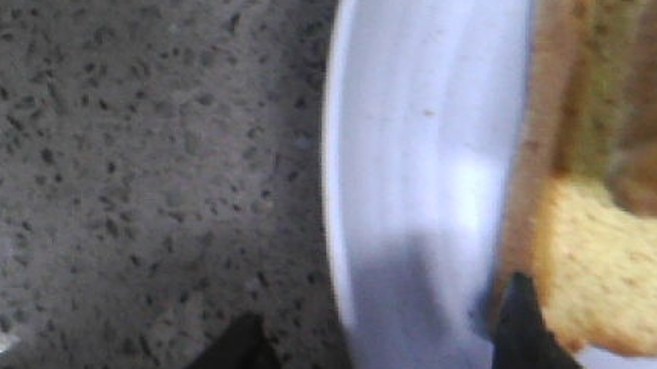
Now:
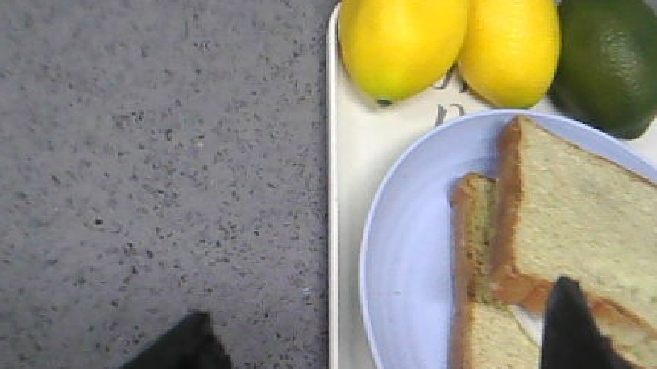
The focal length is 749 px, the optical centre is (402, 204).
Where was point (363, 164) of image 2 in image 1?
out of view
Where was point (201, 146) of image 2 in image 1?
out of view
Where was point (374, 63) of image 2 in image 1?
out of view
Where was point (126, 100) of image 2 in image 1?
out of view
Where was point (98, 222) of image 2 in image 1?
out of view
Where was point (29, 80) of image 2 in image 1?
out of view
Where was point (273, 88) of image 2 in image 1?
out of view
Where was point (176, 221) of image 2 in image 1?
out of view
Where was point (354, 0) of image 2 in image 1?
out of view
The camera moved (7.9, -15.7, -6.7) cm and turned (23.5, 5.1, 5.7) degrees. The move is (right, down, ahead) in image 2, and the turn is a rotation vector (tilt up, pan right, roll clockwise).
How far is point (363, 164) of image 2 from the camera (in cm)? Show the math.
Match in image 1: out of view, so can't triangulate
Depth ≈ 37.4 cm
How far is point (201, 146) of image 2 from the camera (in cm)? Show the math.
Match in image 1: out of view, so can't triangulate
Depth ≈ 34.6 cm
